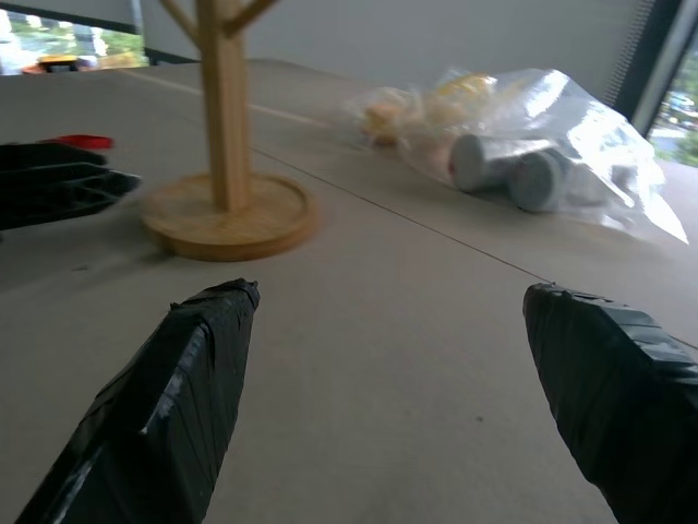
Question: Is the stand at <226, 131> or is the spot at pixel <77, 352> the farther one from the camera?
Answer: stand at <226, 131>

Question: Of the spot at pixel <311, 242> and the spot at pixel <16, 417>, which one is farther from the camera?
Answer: spot at pixel <311, 242>

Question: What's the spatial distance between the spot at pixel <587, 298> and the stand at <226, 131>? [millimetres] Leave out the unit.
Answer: 243

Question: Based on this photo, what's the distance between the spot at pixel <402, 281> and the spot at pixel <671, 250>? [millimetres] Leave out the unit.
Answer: 221

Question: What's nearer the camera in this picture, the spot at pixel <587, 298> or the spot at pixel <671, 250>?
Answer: spot at pixel <587, 298>

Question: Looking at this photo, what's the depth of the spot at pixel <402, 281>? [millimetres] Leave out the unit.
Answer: 260

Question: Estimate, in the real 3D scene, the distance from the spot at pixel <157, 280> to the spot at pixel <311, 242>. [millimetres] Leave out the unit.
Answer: 100

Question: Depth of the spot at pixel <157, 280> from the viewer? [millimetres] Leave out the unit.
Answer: 244

